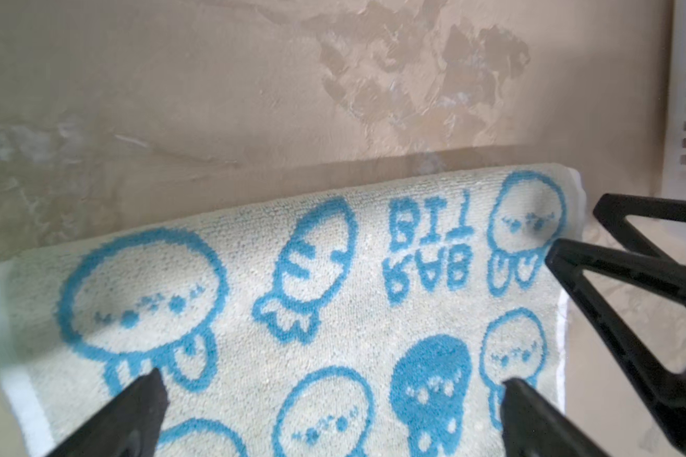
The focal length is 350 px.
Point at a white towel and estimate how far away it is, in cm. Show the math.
Position in the image: (335, 321)
Opposite edges: (0, 376), (564, 340)
Span in pixels = √((564 − 0)² + (376 − 340)²) = 565 px
Physical span ≈ 28.7 cm
Distance from the camera = focal length × physical span ÷ span in pixels = 350 × 28.7 ÷ 565 = 17.8 cm
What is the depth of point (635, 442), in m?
0.272
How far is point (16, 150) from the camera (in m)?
0.116
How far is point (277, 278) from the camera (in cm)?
15.2
